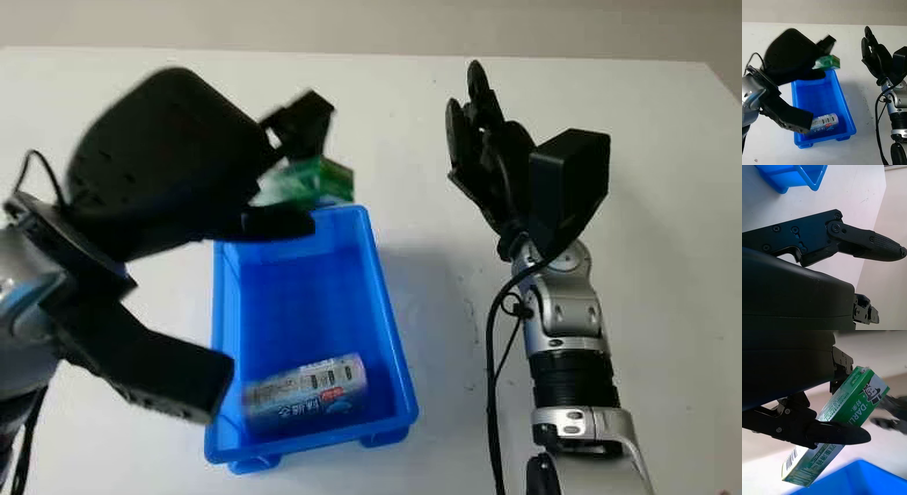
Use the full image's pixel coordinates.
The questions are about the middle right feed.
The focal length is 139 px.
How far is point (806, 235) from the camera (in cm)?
8.1
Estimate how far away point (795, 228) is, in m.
0.080
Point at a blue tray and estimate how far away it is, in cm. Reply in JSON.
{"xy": [793, 175], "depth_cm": 17.8}
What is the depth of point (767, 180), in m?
0.198
